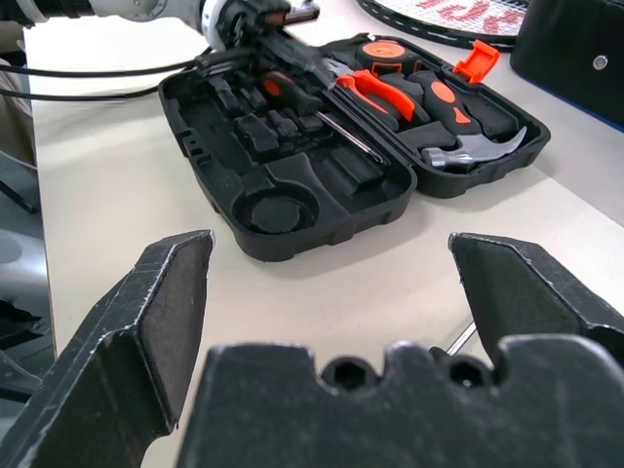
Prompt: Which of pixel <544, 302> and pixel <485, 210> is the camera farther from?
Response: Pixel <485, 210>.

Prompt: distance from camera to pixel <366, 207>?
Response: Approx. 280 millimetres.

Prompt: Tell me how far into the scene pixel <412, 217> sits, measured from the camera.
Response: Approx. 288 millimetres.

Prompt: Need to know the nearer one: pixel <287, 167> or pixel <321, 229>.
Response: Pixel <321, 229>.

Prompt: Distance between pixel <321, 229> and pixel <412, 217> please
Response: Approx. 86 millimetres.

Prompt: What is the distance between the camera and pixel <236, 175>?
Response: Approx. 280 millimetres.

